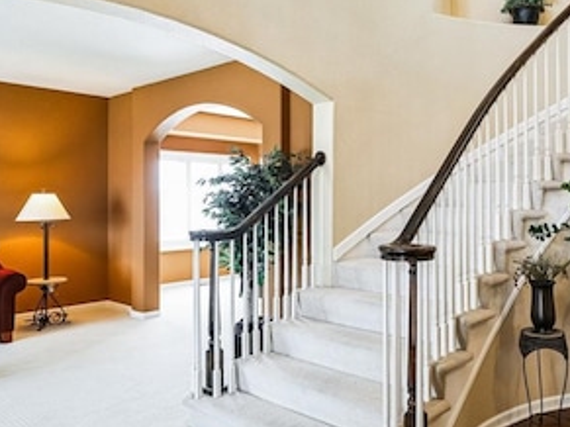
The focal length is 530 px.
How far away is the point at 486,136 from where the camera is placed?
3.61m

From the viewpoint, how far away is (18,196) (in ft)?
23.7

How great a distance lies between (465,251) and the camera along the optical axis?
3020 millimetres

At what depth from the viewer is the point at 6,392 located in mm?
4535

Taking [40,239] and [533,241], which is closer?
[533,241]

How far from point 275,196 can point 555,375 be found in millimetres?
2276

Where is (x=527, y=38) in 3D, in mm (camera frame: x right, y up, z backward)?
(2302, 1661, -4620)

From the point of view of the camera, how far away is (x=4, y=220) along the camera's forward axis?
716cm

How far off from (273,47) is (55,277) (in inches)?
202

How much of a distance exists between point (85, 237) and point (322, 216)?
4.68 meters

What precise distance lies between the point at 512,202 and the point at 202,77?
3877 millimetres

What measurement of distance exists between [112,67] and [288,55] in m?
3.13

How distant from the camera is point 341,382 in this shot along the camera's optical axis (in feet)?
9.75

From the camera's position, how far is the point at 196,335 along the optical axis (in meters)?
3.50

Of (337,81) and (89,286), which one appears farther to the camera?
(89,286)

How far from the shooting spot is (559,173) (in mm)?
3405

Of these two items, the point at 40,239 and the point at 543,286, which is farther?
the point at 40,239

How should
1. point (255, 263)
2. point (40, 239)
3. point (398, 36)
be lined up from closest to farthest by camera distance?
1. point (255, 263)
2. point (398, 36)
3. point (40, 239)

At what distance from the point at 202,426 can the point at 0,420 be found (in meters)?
1.48

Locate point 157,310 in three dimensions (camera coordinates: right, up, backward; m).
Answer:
(-1.51, -1.22, -7.17)

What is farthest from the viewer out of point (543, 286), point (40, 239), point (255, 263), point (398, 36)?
point (40, 239)

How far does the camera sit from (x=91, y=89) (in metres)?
7.34

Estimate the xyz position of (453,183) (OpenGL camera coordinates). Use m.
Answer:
(1.01, 0.18, -3.01)
